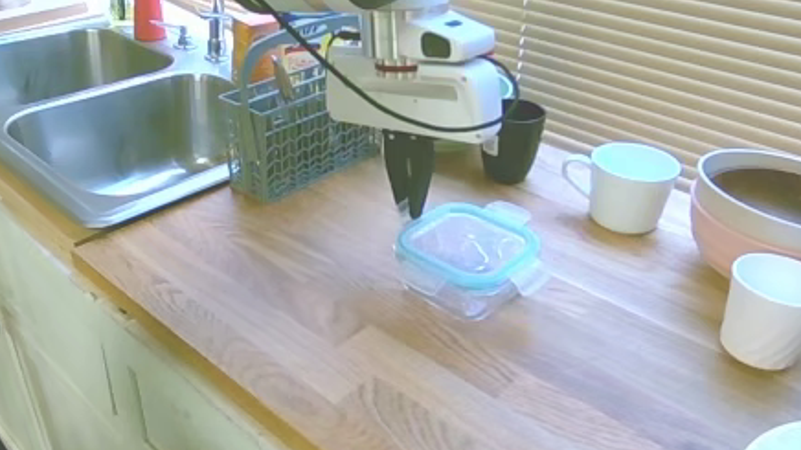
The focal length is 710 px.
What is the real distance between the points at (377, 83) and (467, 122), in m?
0.113
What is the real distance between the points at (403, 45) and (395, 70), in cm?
3.4
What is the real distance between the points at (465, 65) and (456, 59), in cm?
1.2
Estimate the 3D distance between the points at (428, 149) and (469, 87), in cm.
10.6
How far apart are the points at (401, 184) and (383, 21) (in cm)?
18.0
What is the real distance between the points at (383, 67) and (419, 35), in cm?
5.9
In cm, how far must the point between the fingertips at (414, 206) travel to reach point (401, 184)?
3.1
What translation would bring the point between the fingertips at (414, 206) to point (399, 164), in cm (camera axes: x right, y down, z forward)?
-1.8, -4.5, -2.2
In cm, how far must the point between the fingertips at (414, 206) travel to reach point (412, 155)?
6.6
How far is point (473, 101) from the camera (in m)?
0.648
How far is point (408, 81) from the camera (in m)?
0.699
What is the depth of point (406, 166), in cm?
74.3
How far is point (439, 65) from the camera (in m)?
0.653
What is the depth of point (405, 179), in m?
0.754
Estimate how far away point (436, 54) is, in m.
0.645
